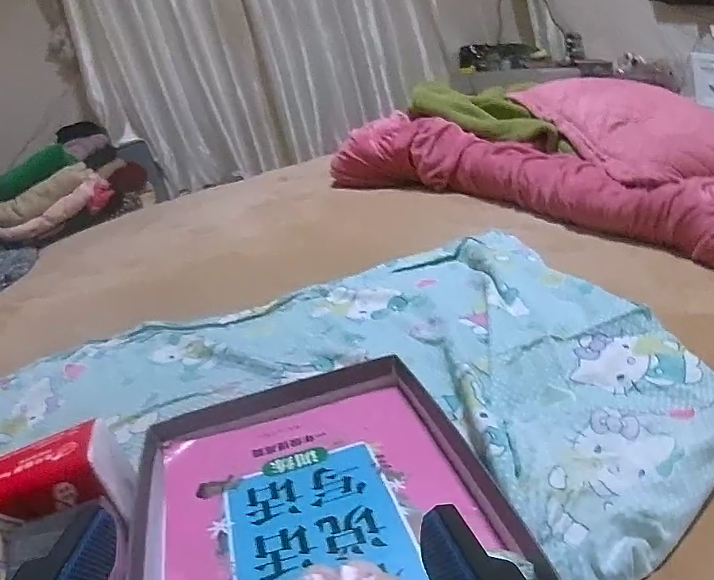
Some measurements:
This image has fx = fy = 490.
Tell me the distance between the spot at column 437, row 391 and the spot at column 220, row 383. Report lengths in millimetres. ~232 mm
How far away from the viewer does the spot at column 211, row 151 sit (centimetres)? Maybe 279.2 cm.
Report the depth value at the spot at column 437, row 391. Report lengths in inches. Its depth is about 16.6 in.
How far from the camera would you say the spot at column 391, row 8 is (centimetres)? It's about 288.8 cm away.
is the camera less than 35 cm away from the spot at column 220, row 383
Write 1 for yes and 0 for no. 0
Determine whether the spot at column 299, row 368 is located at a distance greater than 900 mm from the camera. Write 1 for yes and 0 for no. 0
